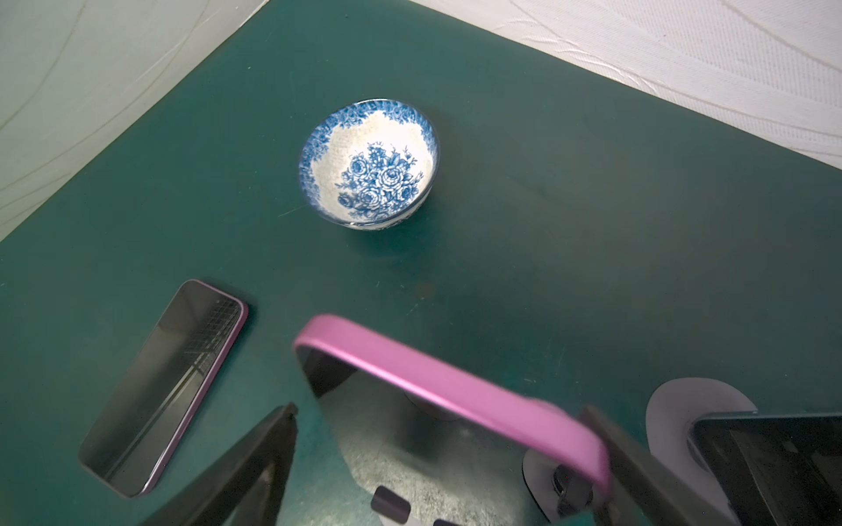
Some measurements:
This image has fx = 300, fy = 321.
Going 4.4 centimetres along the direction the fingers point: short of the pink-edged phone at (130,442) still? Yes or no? yes
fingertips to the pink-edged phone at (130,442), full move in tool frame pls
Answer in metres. left by 0.238 metres, down by 0.140 metres, forward by 0.084 metres
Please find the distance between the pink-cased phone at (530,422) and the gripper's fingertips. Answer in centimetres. 4.7 centimetres
